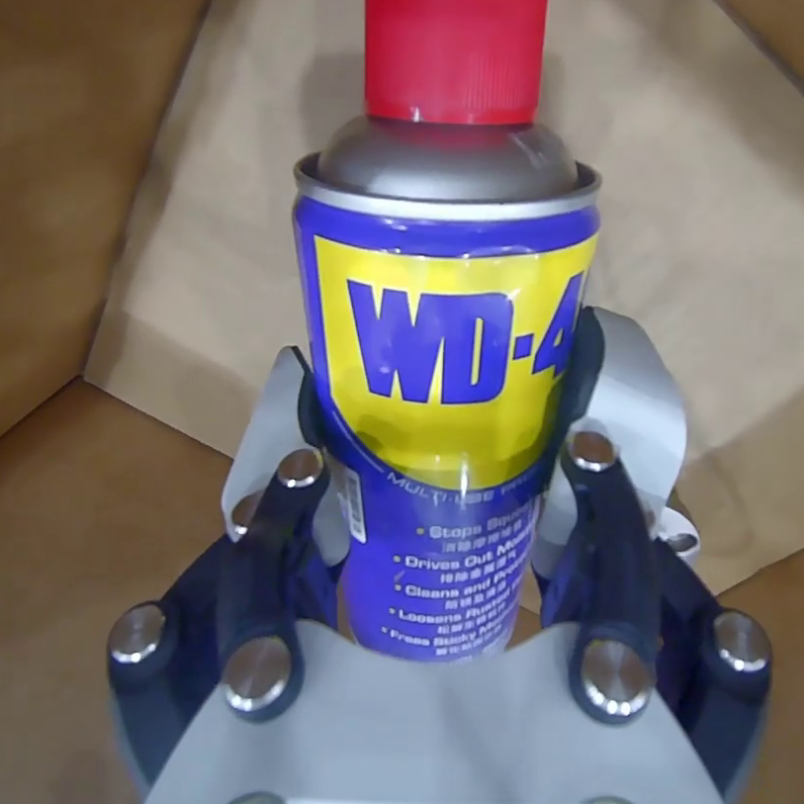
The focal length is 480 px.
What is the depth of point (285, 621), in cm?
6.5
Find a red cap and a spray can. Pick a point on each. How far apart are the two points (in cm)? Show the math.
Red cap: at (456, 3), depth ≈ 7.0 cm
Spray can: at (447, 221), depth ≈ 7.4 cm
Difference in the image plane ≈ 3.2 cm
Depth difference = 7.4 - 7.0 = 0.4 cm
Total distance = sqrt(difference in the image plane^2 + depth difference^2) = sqrt(3.2^2 + 0.4^2) = 3.2 cm
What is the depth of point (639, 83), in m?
0.116
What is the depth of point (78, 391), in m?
0.176
